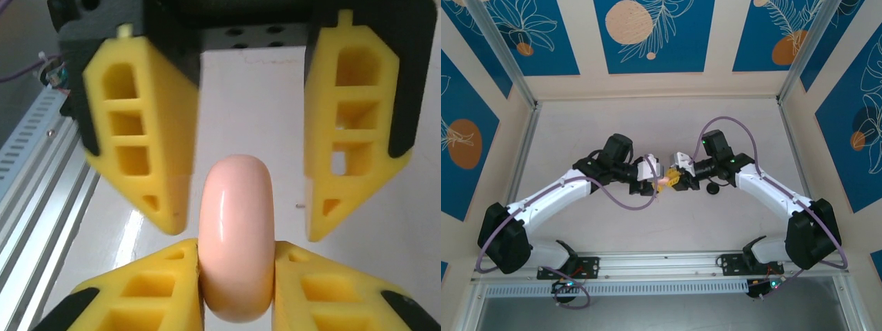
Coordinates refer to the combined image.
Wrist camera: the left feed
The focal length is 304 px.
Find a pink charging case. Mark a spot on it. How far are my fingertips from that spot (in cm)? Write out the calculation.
Where the fingertips would meet: at (238, 256), depth ~ 9.4 cm
Pink charging case: at (236, 233), depth ~ 7.3 cm
Ahead = object depth - fingertip depth = 7.3 - 9.4 = -2.1 cm
Right of the fingertips ~ -0.1 cm
Down from the fingertips ~ -1.3 cm
Total distance = sqrt(ahead**2 + right**2 + down**2) = sqrt((-2.1)**2 + (-0.1)**2 + (-1.3)**2) = 2.5 cm
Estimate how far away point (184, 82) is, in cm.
11.1
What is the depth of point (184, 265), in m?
0.074
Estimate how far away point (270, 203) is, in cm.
8.0
